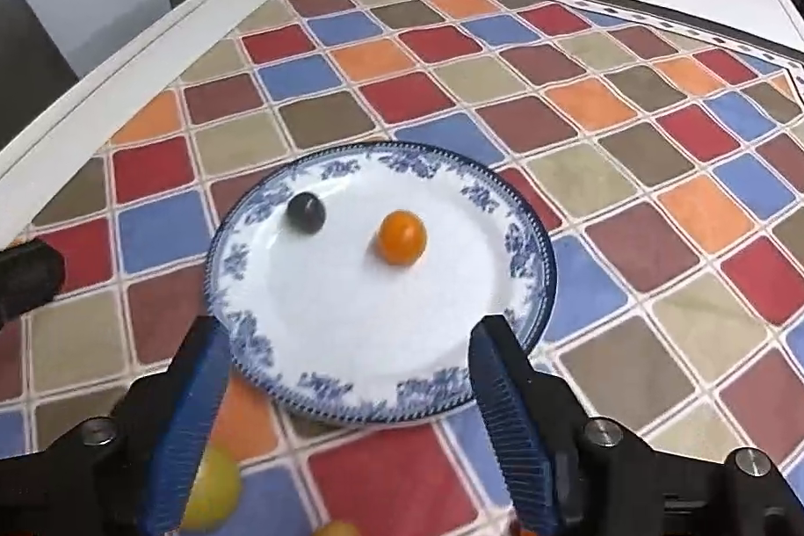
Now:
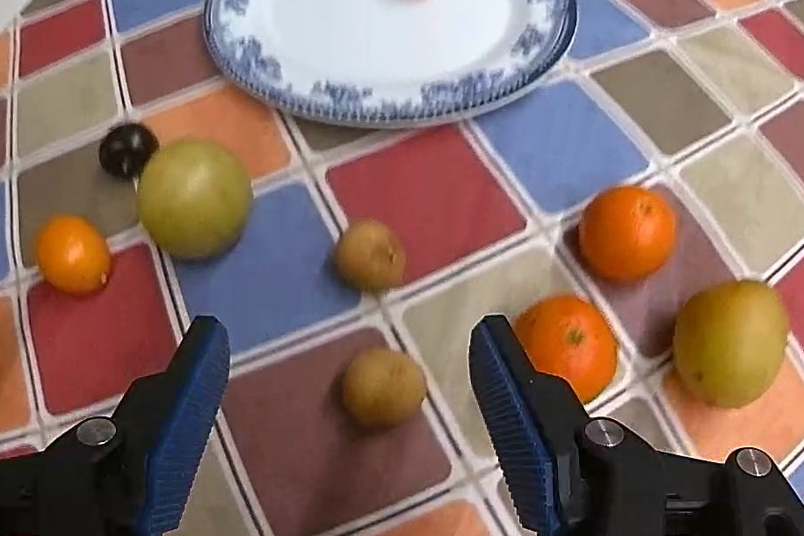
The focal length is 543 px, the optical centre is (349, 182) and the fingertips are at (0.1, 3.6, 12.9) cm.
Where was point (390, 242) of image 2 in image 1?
out of view
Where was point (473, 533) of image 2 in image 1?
out of view
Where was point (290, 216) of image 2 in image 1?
[274, 494]
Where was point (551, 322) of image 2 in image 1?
out of view
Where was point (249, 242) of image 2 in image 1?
[238, 517]
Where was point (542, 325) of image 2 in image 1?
out of view
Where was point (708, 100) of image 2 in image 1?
[675, 370]
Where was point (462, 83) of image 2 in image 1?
[435, 381]
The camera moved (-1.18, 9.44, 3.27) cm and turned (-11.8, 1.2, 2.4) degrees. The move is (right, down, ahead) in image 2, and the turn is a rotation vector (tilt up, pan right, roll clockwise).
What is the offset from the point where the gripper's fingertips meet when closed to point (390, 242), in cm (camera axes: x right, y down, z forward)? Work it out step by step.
Match in image 1: out of view, so can't triangulate
Depth by eye ≈ 20.0 cm
Right of the camera = (x − centre x) × depth ÷ focal length = (390 − 349) × 20.0 ÷ 543 = 1.5 cm
Down from the camera = (y − centre y) × depth ÷ focal length = (242 − 182) × 20.0 ÷ 543 = 2.2 cm
Offset = (right, down, depth) − fingertips = (1.5, 2.2, 20.0) − (0.1, 3.6, 12.9) = (1.4, -1.4, 7.1) cm
Between the fingers? no
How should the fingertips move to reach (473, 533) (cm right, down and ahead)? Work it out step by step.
Match in image 1: out of view, so can't triangulate
Depth by eye ≈ 15.6 cm
Right of the camera ≈ 4.3 cm
Down from the camera ≈ 12.2 cm
Offset = (right, down, depth) − fingertips = (4.3, 12.2, 15.6) − (0.1, 3.6, 12.9) = (4.2, 8.6, 2.7) cm
Between the fingers? no
